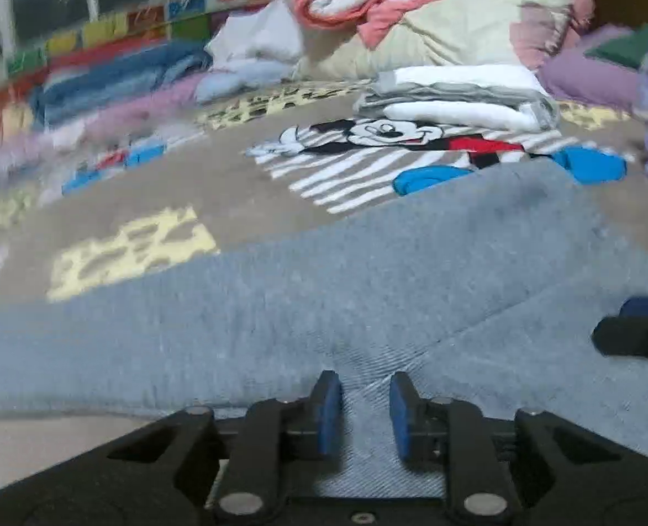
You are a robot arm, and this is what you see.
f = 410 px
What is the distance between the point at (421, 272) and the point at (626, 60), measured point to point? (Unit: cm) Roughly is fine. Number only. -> 62
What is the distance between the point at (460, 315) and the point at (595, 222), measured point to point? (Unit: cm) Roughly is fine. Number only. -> 11
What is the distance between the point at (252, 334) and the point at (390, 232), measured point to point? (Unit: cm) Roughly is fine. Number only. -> 8
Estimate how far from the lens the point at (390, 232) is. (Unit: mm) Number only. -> 206
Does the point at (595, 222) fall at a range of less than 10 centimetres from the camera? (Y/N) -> N
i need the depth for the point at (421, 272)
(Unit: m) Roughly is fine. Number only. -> 0.19
